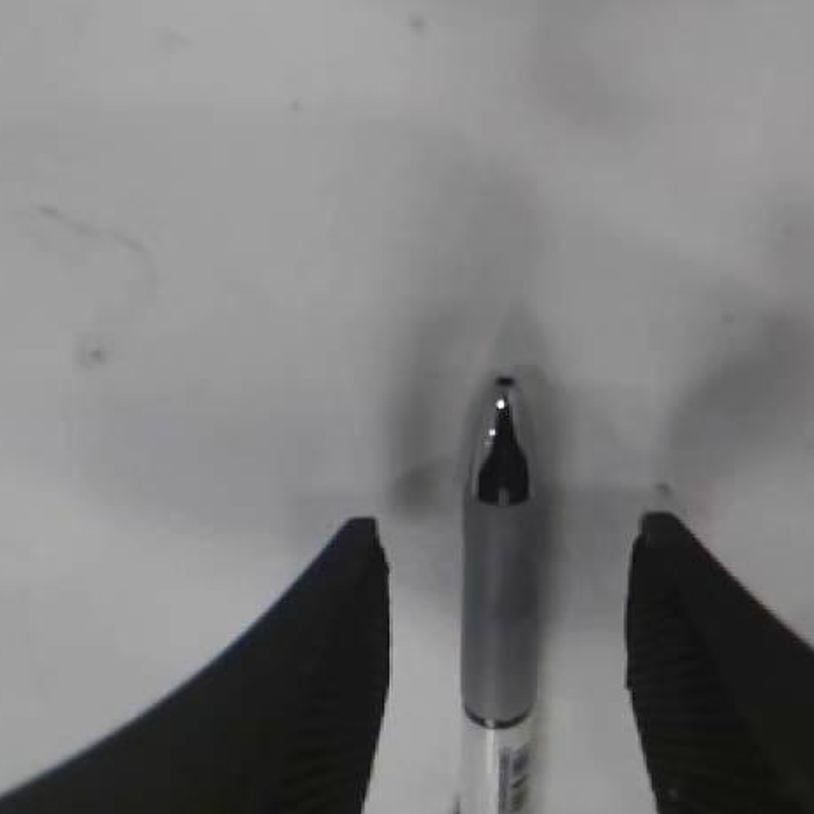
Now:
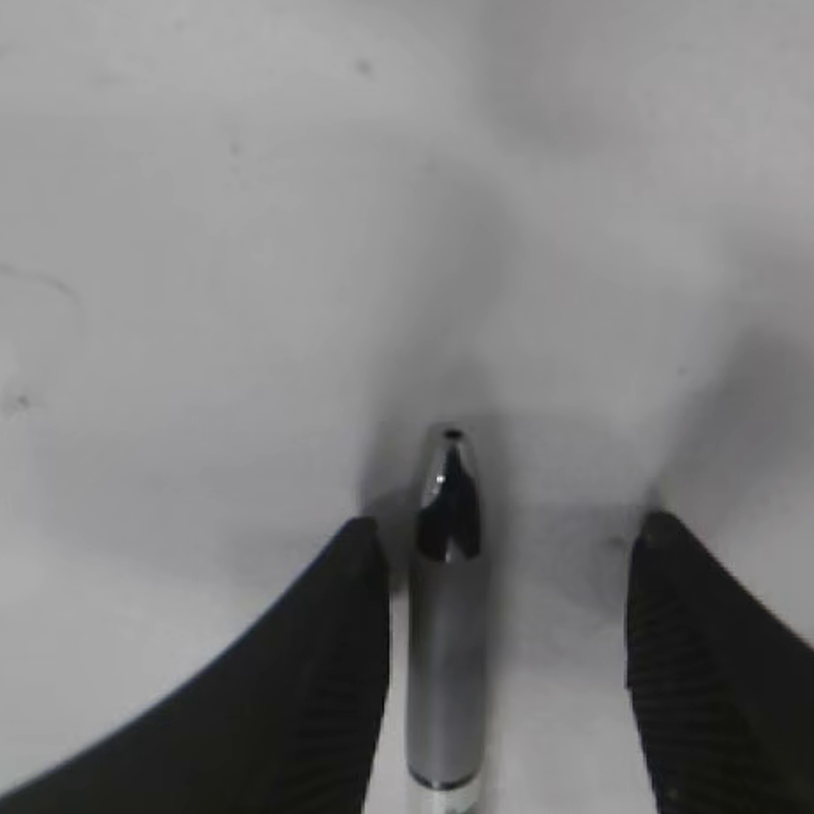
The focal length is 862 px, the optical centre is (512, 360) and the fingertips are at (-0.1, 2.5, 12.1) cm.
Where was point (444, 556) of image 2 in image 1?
[497, 501]
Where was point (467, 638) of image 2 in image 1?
[519, 581]
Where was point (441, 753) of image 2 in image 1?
[495, 692]
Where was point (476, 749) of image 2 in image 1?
[529, 692]
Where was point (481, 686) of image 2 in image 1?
[533, 629]
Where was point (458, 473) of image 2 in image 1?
[509, 421]
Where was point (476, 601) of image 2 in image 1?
[527, 545]
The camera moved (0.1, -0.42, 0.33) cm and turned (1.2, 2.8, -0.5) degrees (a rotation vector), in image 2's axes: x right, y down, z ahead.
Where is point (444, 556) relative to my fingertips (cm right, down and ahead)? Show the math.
Match in image 1: (497, 501)
Lens distortion: small
Corrected for the turn = (497, 501) rotated by (-1.2, -2.8, 0.5) degrees = (453, 520)
Disparity in y = 520 - 556 = -36 px
Pixels from centre = 520 - 360 = 160 px
Depth = (focal length × move down - pixels from centre × move ahead) / disparity = (862 × (-0.42) - 160 × 0.33) / (-36) = (-362.04 - 52.8) / (-36) = -414.84 / (-36) = 11.5 cm
Right of the camera = (x - centre x) × depth / focal length = (444 - 512) × 11.5 / 862 = -0.9 cm
Down from the camera = (y - centre y) × depth / focal length = (556 - 360) × 11.5 / 862 = 2.6 cm
Offset = (right, down, depth) - fingertips = (-0.9, 2.6, 11.5) - (-0.1, 2.5, 12.1) = (-0.8, 0.1, -0.6) cm
Between the fingers? yes
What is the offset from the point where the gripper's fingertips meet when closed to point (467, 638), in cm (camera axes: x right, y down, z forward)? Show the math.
Match in image 1: (519, 581)
Lens distortion: small
Corrected for the turn = (519, 581) rotated by (-1.2, -2.8, 0.5) degrees = (475, 600)
Disparity in y = 600 - 638 = -38 px
Pixels from centre = 600 - 360 = 240 px
Depth = (focal length × move down - pixels from centre × move ahead) / disparity = (862 × (-0.42) - 240 × 0.33) / (-38) = (-362.04 - 79.2) / (-38) = -441.24 / (-38) = 11.6 cm
Right of the camera = (x - centre x) × depth / focal length = (467 - 512) × 11.6 / 862 = -0.6 cm
Down from the camera = (y - centre y) × depth / focal length = (638 - 360) × 11.6 / 862 = 3.7 cm
Offset = (right, down, depth) - fingertips = (-0.6, 3.7, 11.6) - (-0.1, 2.5, 12.1) = (-0.5, 1.2, -0.5) cm
Between the fingers? yes
